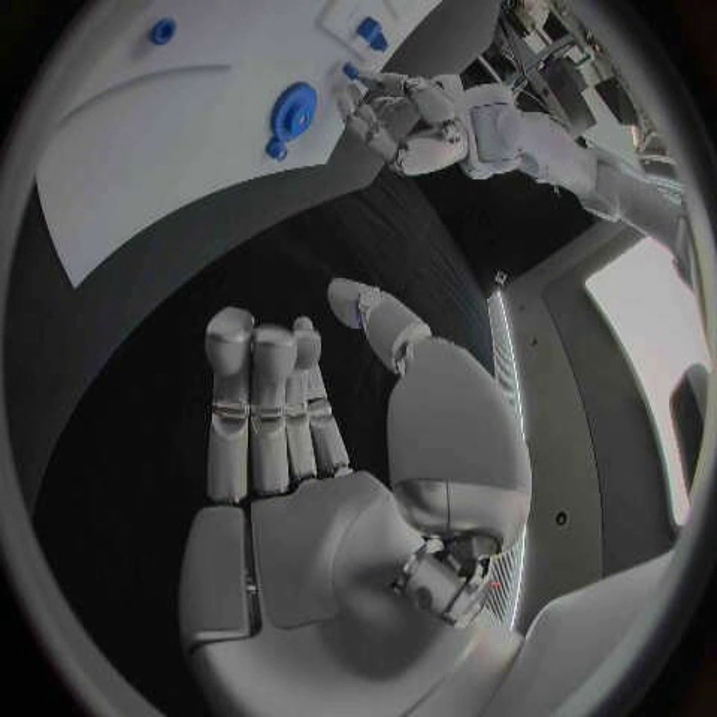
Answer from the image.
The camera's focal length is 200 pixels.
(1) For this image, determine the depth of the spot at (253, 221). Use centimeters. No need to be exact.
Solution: Maybe 29 cm.
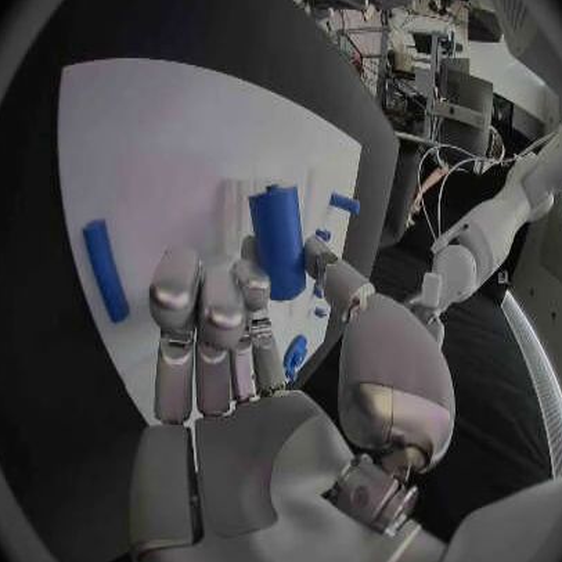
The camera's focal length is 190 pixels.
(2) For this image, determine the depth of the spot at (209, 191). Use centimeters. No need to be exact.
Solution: Maybe 13 cm.
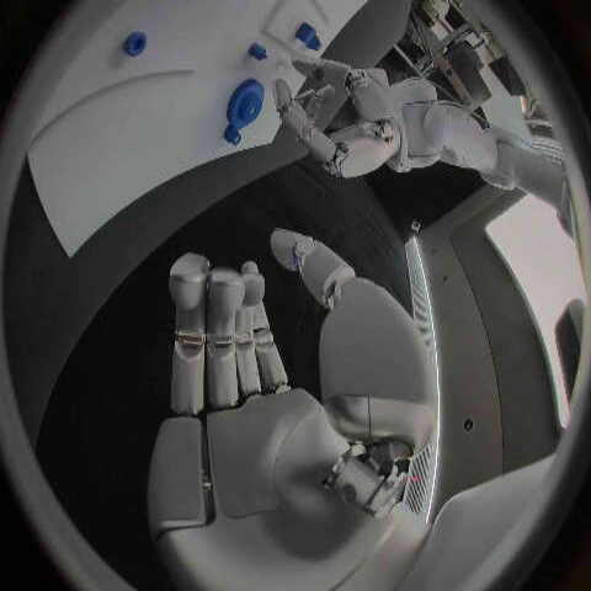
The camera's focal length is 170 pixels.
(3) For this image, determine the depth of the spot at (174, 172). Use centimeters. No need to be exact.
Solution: Maybe 16 cm.
